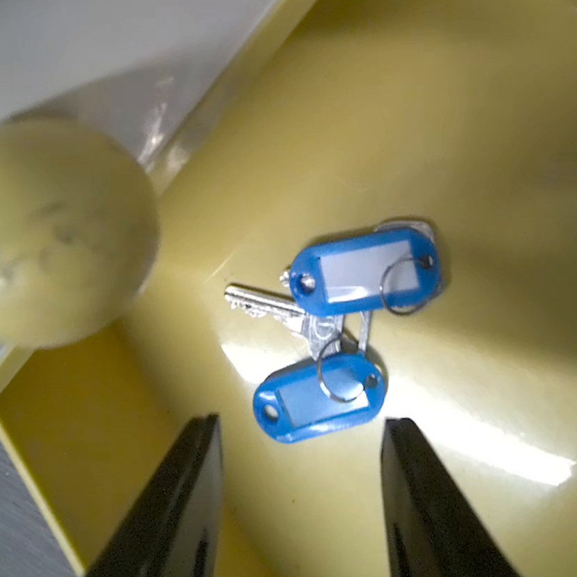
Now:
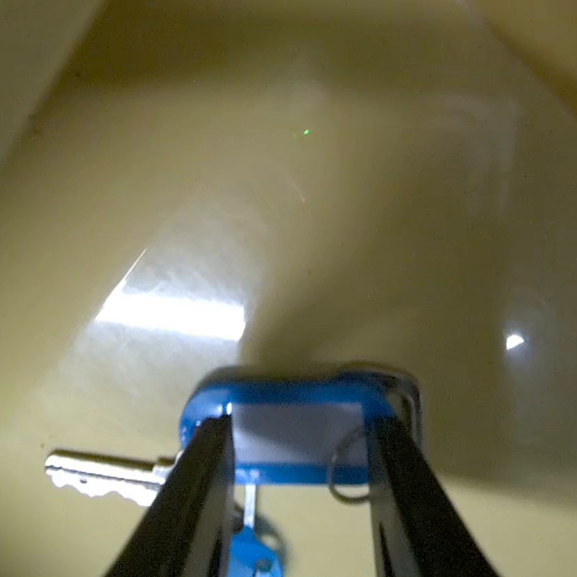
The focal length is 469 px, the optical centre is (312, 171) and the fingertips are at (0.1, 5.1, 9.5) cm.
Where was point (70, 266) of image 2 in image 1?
[265, 159]
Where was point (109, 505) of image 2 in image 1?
[264, 327]
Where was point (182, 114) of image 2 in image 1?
[358, 57]
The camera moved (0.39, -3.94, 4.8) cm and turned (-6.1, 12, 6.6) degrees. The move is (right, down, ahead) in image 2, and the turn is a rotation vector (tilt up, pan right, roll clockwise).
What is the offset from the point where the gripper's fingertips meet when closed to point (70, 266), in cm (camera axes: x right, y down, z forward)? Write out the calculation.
Match in image 1: (265, 159)
Lens distortion: small
Corrected for the turn = (265, 159) rotated by (6.1, -12, -6.6) degrees = (157, 119)
Disparity in y = 119 - 266 = -147 px
Pixels from centre = 119 - 171 = -52 px
Depth = (focal length * move down - pixels from centre * move ahead) / disparity = (469 * (-3.94) - (-52) * 4.8) / (-147) = (-1847.86 - (-249.6)) / (-147) = -1598.26 / (-147) = 10.9 cm
Right of the camera = (x - centre x) * depth / focal length = (70 - 312) * 10.9 / 469 = -5.6 cm
Down from the camera = (y - centre y) * depth / focal length = (266 - 171) * 10.9 / 469 = 2.2 cm
Offset = (right, down, depth) - fingertips = (-5.6, 2.2, 10.9) - (0.1, 5.1, 9.5) = (-5.7, -2.9, 1.4) cm
Between the fingers? no
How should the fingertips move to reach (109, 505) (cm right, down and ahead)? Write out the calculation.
Match in image 1: (264, 327)
Lens distortion: small
Corrected for the turn = (264, 327) rotated by (6.1, -12, -6.6) degrees = (180, 288)
Disparity in y = 288 - 505 = -217 px
Pixels from centre = 288 - 171 = 117 px
Depth = (focal length * move down - pixels from centre * move ahead) / disparity = (469 * (-3.94) - 117 * 4.8) / (-217) = (-1847.86 - 561.6) / (-217) = -2409.46 / (-217) = 11.1 cm
Right of the camera ~ -4.8 cm
Down from the camera ~ 7.4 cm
Offset = (right, down, depth) - fingertips = (-4.8, 7.4, 11.1) - (0.1, 5.1, 9.5) = (-4.9, 2.3, 1.6) cm
Between the fingers? no
